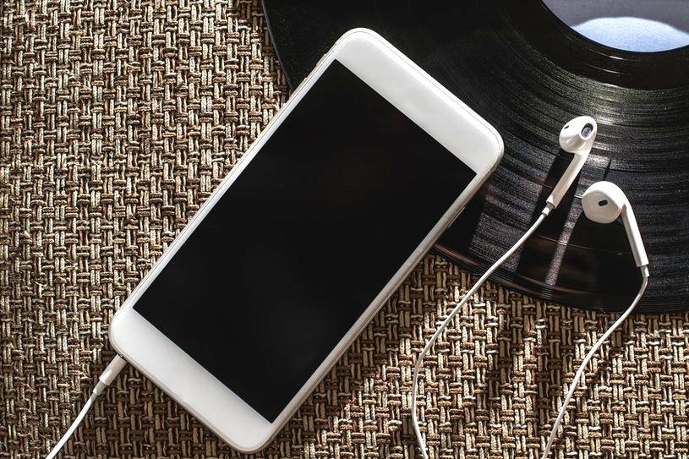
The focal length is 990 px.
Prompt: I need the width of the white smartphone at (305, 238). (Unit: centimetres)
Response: A gripper closing on the white smartphone at (305, 238) needs an opening of about 7.8 centimeters.

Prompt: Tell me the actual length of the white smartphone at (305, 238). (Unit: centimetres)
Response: A ruler laid along the white smartphone at (305, 238) would read about 15.9 centimeters.

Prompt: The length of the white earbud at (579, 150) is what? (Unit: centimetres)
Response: Measured along its longest side, the white earbud at (579, 150) is about 3.6 centimeters.

